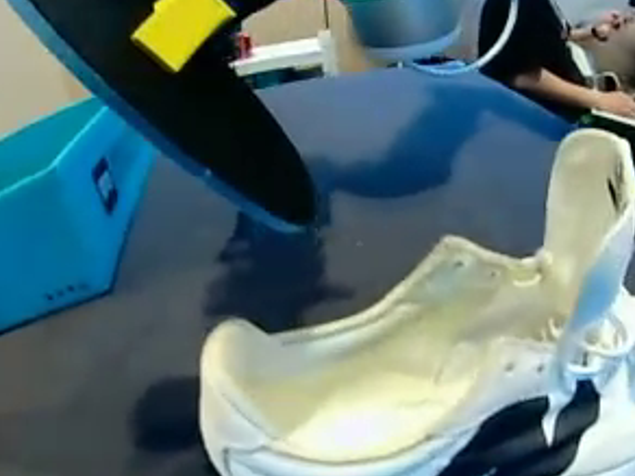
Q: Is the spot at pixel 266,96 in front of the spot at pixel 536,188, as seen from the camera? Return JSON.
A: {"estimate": false}
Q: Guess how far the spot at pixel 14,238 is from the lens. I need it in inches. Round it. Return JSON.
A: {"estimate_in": 14}
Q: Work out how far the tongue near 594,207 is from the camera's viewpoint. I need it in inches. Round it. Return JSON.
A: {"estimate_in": 6}
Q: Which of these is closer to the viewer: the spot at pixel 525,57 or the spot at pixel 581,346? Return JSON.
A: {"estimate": "spot at pixel 581,346"}
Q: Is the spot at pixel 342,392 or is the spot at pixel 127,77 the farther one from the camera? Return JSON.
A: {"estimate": "spot at pixel 342,392"}
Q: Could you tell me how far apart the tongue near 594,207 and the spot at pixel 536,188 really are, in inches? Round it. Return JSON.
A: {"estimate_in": 13}
